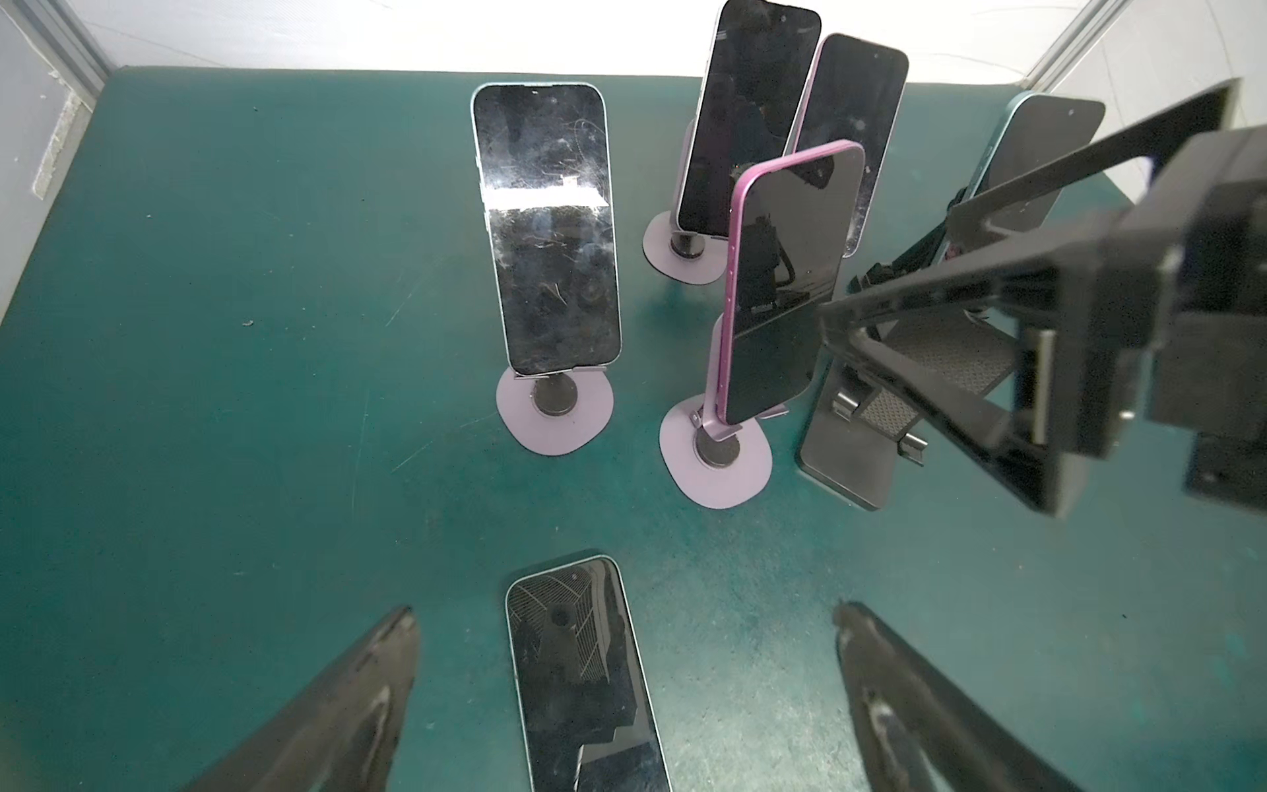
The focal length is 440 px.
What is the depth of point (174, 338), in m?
0.318
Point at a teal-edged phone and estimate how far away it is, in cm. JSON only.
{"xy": [548, 226], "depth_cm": 24.8}
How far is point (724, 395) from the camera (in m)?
0.257
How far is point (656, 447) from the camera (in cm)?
33.0
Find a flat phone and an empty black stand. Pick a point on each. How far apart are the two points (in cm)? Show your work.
Flat phone: pixel (583, 672), depth ≈ 25.7 cm
Empty black stand: pixel (856, 439), depth ≈ 34.7 cm
Gap in the image plane ≈ 23.6 cm
Depth gap = 34.7 − 25.7 = 9.0 cm
Distance = √(gap in the image plane² + depth gap²) = √(23.6² + 9.0²) = 25.3 cm
